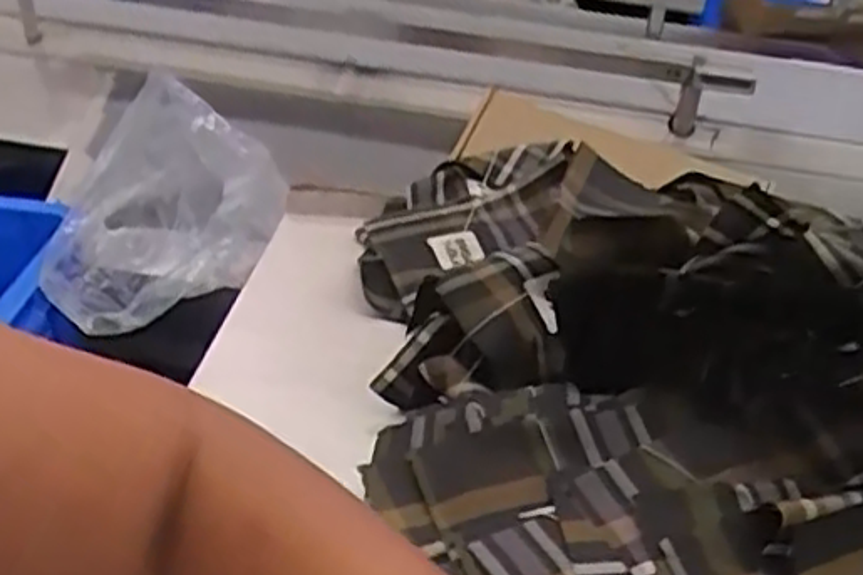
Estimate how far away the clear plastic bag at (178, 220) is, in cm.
75.5
